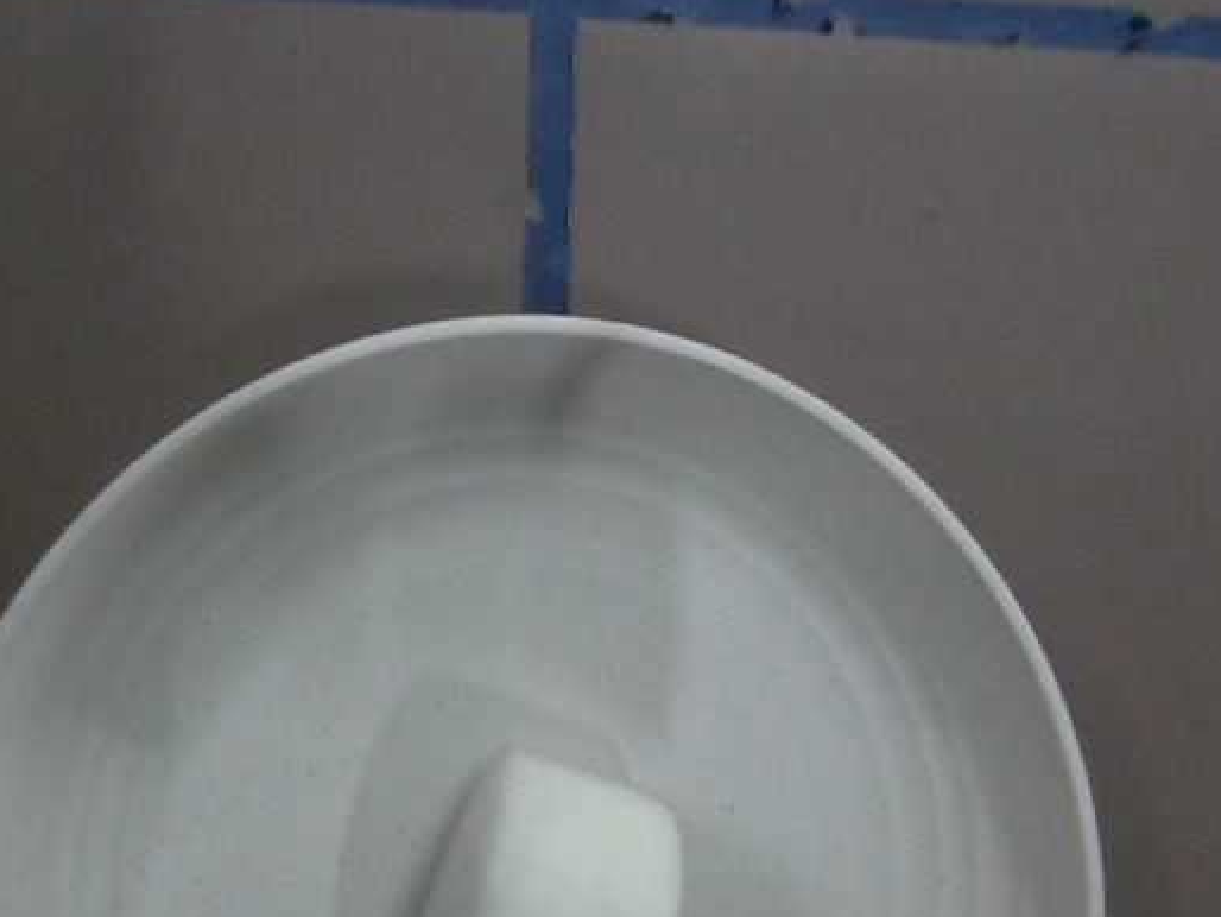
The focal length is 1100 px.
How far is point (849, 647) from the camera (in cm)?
21.0
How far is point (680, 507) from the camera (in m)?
0.211
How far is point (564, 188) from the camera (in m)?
0.223
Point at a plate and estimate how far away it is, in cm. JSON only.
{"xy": [585, 542], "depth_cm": 21.1}
